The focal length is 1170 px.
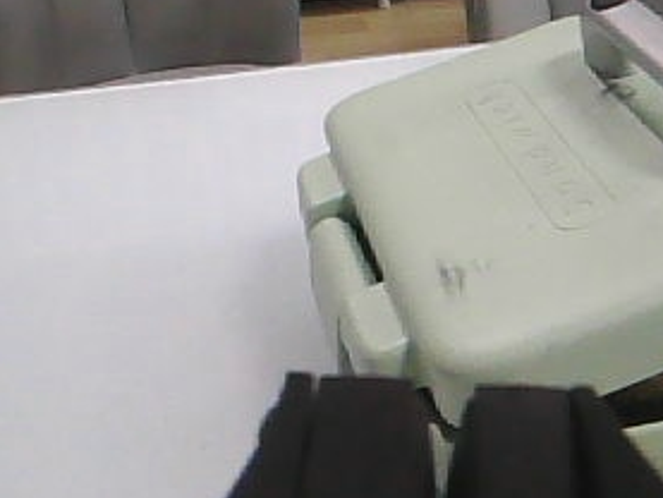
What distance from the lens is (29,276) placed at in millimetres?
687

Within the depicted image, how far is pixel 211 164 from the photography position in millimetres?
806

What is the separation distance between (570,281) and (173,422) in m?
0.218

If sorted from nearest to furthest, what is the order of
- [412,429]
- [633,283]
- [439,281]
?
1. [412,429]
2. [633,283]
3. [439,281]

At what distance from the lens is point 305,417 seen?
0.107m

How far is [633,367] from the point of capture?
0.414 meters

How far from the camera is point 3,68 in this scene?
166.1 centimetres

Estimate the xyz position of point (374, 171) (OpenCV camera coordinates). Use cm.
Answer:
(2.0, -3.6, 53.9)

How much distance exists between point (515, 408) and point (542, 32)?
1.694ft

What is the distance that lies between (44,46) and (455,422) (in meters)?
1.382

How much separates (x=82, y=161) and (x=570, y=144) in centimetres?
42.3

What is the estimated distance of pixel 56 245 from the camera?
719mm

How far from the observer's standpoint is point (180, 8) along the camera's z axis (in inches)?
70.49

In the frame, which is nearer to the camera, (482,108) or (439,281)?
(439,281)

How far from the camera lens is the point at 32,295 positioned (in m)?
0.668

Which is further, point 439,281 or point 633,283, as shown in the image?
point 439,281

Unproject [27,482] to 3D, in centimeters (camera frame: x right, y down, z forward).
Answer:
(-12.8, 9.9, 52.8)

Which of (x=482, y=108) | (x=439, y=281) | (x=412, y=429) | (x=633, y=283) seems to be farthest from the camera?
(x=482, y=108)

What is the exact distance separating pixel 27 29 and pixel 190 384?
1.186m

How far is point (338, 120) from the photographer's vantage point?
0.592 m

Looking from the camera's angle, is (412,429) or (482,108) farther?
(482,108)

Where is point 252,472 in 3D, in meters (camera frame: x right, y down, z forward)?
(-0.006, 0.018, 0.098)

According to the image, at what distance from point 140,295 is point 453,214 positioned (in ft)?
0.773
